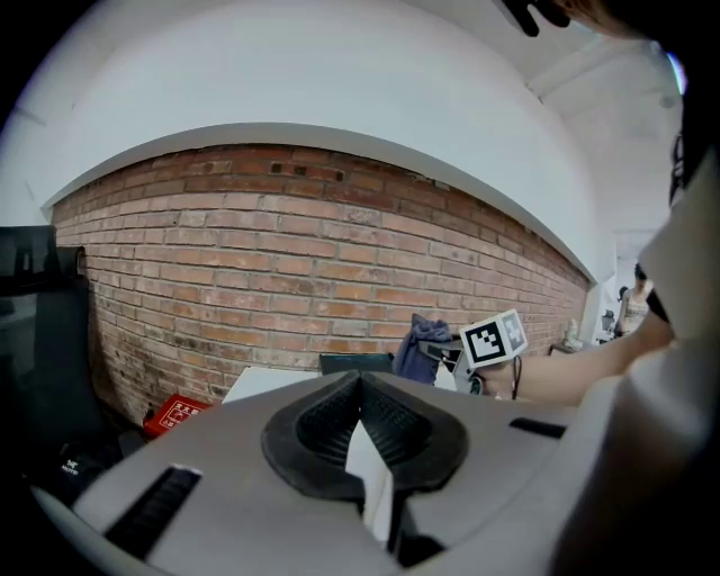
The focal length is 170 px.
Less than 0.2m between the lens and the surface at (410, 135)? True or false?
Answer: False.
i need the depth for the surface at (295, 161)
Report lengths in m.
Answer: Approx. 0.433m.
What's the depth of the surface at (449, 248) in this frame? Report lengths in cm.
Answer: Approx. 56.7cm.
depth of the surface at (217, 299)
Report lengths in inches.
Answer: Approx. 17.0in.
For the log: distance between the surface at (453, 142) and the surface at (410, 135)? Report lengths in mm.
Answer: Approx. 158mm.
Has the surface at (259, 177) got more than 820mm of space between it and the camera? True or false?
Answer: False.
